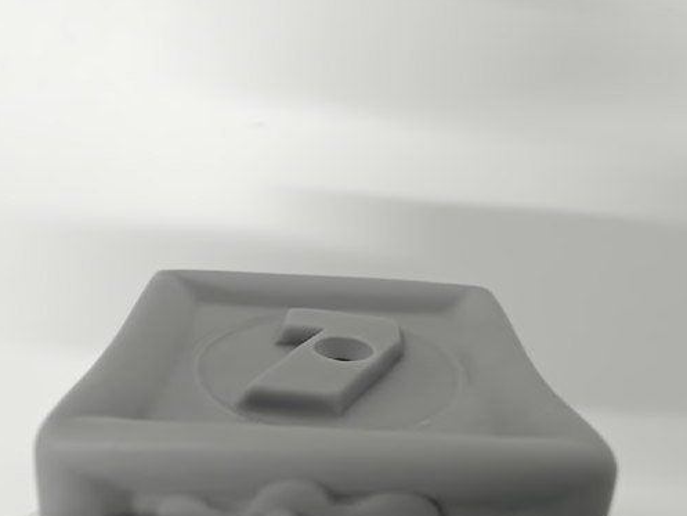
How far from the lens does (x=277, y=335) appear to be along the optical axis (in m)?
0.095

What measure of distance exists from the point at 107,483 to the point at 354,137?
137 millimetres

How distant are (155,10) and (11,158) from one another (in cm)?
5.6

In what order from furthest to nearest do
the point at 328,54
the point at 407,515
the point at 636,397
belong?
the point at 636,397
the point at 328,54
the point at 407,515

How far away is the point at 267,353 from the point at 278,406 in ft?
0.042

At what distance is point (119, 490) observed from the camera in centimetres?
6.8

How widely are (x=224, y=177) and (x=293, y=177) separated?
19mm

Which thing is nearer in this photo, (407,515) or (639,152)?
(407,515)

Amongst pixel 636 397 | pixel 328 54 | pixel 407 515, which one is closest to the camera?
pixel 407 515

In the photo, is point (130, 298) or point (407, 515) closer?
point (407, 515)

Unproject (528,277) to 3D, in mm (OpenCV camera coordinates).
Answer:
(53, 6, 201)

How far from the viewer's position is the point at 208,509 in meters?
0.069

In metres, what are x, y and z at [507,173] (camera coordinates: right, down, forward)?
(0.045, -0.023, 0.194)

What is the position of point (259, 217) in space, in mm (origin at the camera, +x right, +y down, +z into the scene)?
(-24, -11, 196)

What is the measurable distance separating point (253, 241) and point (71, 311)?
0.058 meters

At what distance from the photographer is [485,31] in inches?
7.27

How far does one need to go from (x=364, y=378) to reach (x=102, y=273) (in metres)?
0.137

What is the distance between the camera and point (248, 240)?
198 mm

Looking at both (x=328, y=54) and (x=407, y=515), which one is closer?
(x=407, y=515)

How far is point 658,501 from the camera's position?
0.220 meters

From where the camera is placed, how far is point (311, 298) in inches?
4.16

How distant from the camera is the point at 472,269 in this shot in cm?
20.1

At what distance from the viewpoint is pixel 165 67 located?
18.6 centimetres
